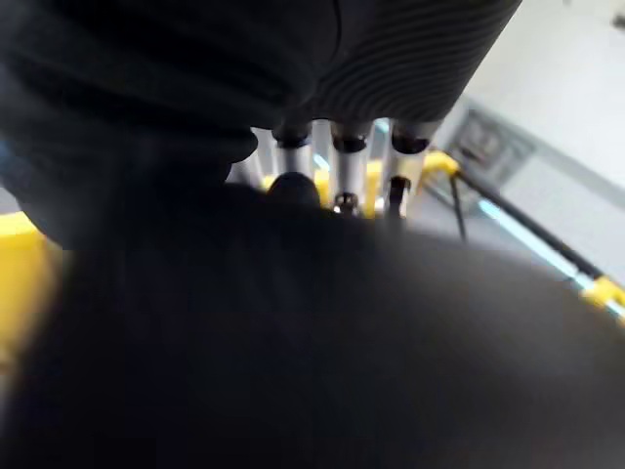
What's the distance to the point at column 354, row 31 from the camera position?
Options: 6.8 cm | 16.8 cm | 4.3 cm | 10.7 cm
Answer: 4.3 cm
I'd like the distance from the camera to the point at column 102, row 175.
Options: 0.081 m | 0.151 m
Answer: 0.081 m
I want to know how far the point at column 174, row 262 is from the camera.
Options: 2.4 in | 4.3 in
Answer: 2.4 in
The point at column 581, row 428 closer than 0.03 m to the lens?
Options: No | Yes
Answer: No
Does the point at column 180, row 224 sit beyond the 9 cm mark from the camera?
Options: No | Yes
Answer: No
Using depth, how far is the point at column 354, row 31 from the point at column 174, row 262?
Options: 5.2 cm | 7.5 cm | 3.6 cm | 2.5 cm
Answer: 5.2 cm
